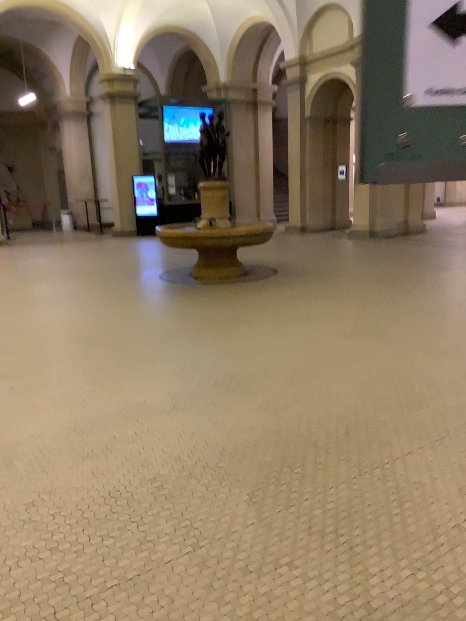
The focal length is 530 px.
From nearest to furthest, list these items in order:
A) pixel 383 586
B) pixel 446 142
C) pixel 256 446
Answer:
pixel 446 142
pixel 383 586
pixel 256 446

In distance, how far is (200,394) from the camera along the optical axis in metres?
3.73

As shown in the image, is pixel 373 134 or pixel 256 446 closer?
pixel 373 134

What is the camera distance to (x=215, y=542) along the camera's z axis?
7.13ft

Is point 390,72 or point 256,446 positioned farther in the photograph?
point 256,446

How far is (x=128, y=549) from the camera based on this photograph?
2145mm

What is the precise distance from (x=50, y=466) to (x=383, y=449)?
5.79 ft

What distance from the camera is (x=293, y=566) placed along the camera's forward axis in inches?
79.7

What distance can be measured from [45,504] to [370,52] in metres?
2.44

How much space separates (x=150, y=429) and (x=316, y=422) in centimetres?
100

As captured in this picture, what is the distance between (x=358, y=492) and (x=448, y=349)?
2.38m

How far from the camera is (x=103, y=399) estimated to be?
12.0 feet

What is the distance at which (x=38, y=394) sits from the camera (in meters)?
3.79

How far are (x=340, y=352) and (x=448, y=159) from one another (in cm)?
398

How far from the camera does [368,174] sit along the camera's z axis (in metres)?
0.64

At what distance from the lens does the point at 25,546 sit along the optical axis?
219cm

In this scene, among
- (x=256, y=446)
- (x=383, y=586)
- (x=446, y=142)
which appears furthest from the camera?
(x=256, y=446)

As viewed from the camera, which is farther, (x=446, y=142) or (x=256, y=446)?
(x=256, y=446)

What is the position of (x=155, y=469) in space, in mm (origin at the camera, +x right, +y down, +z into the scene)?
(-396, 816, 2742)

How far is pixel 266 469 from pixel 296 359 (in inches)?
68.3

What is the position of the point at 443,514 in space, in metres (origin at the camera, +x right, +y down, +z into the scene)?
(0.90, 0.87, 2.30)

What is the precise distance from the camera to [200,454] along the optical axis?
2889mm

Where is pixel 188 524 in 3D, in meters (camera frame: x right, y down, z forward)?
(-0.19, 0.91, 2.29)
